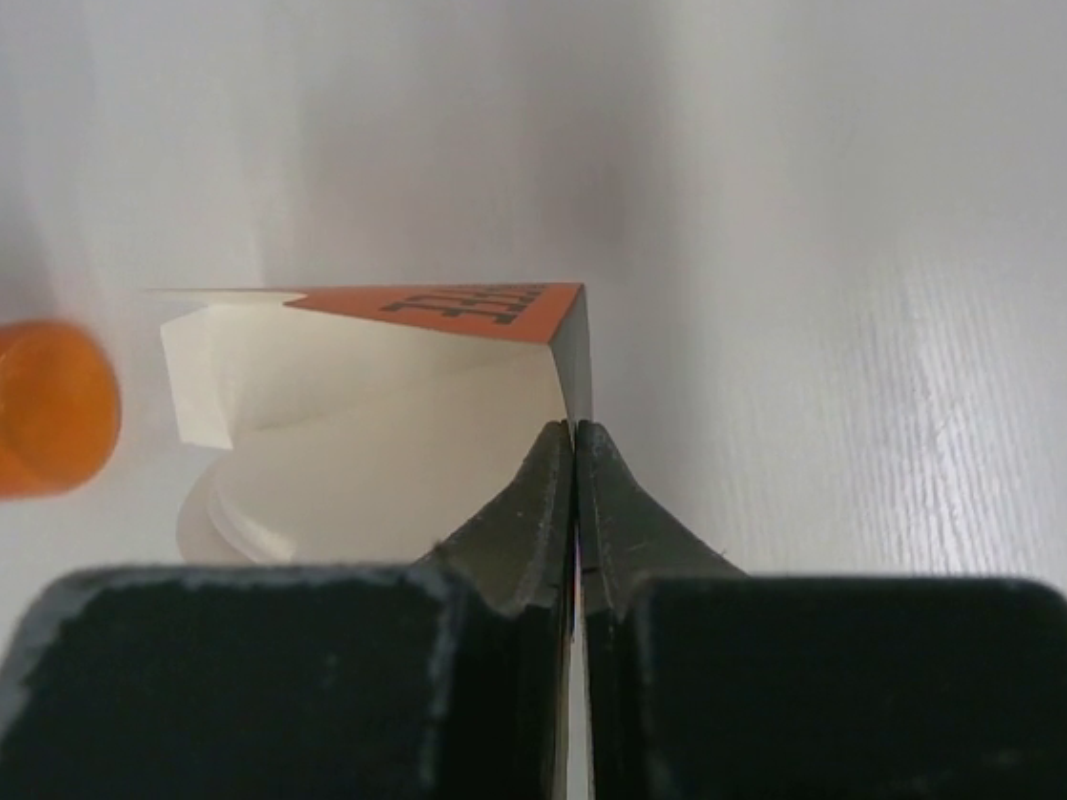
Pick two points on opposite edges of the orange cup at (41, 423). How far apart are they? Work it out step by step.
True span ≈ 8.7 cm
Endpoints: (41, 319), (41, 495)
Apparent span = 495 - 319 = 176 px
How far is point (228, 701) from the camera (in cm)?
3.0
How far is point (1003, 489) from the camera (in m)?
0.267
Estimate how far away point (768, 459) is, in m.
0.288
